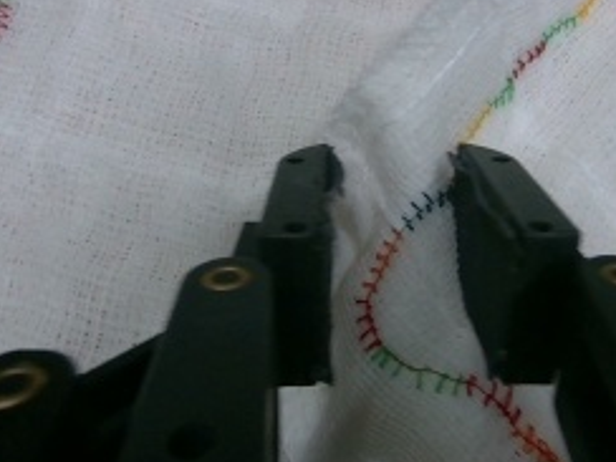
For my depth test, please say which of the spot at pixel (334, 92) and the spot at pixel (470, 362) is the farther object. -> spot at pixel (334, 92)
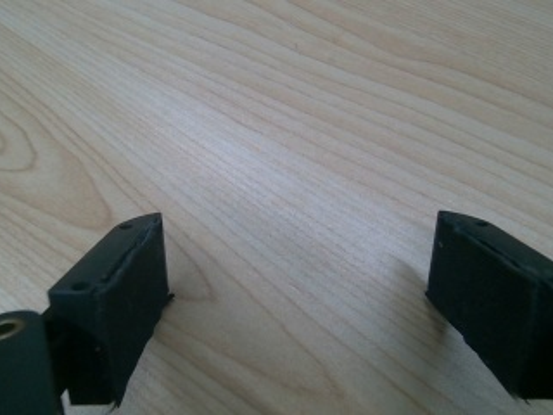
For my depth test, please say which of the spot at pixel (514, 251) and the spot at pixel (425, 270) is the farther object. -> spot at pixel (425, 270)
